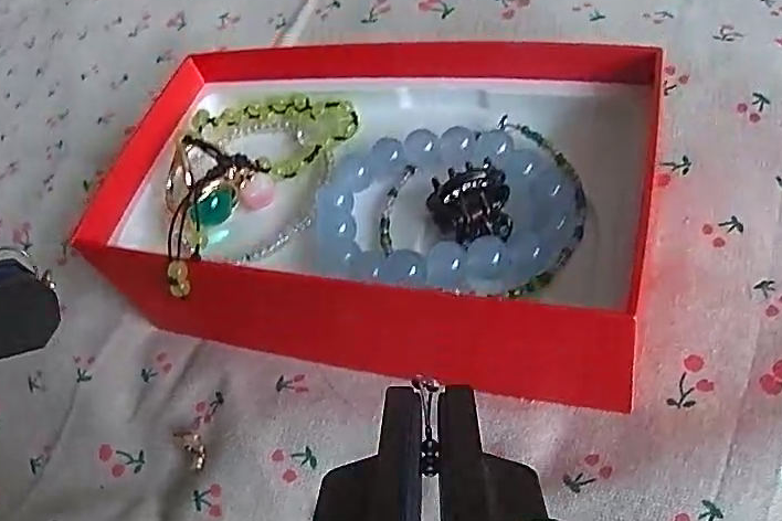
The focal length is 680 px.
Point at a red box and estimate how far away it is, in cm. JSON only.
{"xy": [528, 348], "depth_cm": 16.9}
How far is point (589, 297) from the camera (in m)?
0.17
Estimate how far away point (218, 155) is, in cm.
21.4
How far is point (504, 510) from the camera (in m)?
0.09
